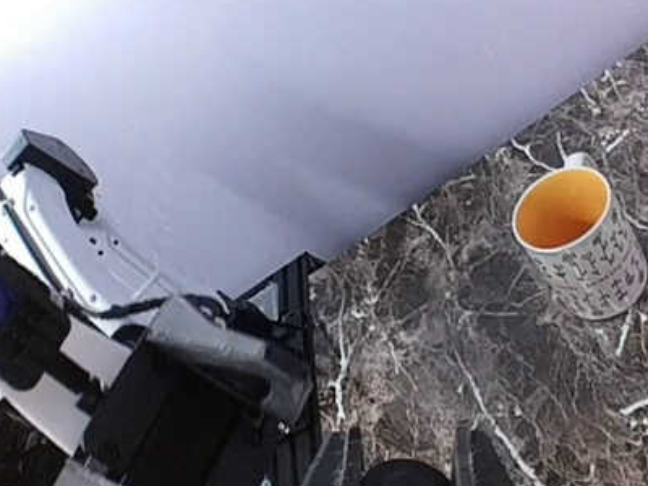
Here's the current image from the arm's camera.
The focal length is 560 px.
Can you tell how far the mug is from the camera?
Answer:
47.3 centimetres
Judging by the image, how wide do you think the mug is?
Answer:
8.0 centimetres
